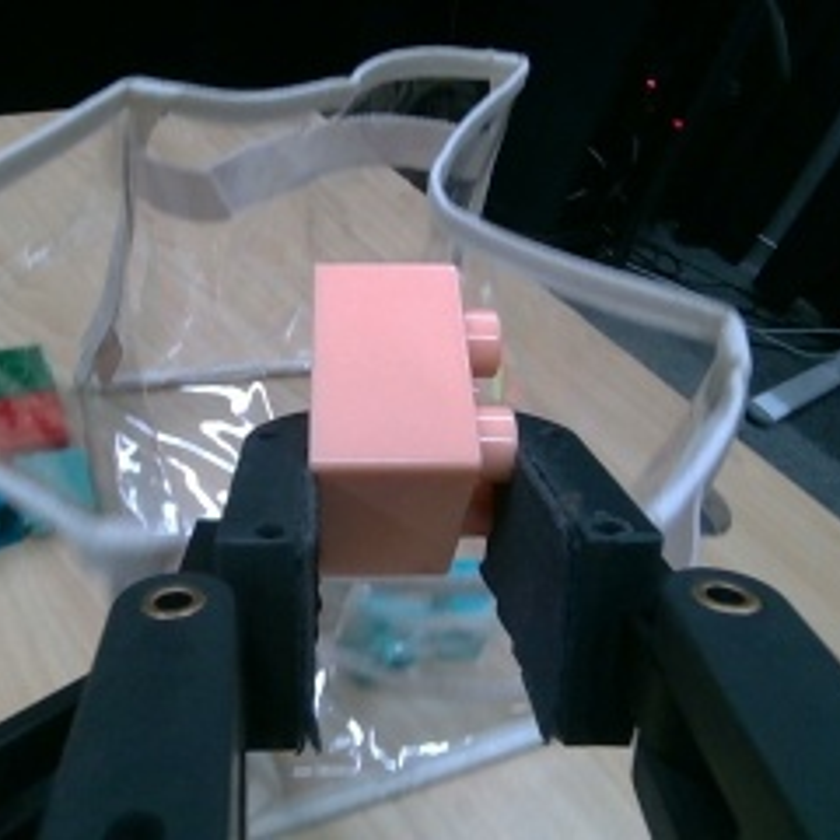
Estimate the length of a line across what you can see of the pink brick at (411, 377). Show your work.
Actual span ~ 4.1 cm
Edge pixels: (411, 264), (411, 572)
Apparent span = 572 - 264 = 308 px
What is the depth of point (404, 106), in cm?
33.5
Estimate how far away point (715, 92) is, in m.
1.46
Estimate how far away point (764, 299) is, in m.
2.02
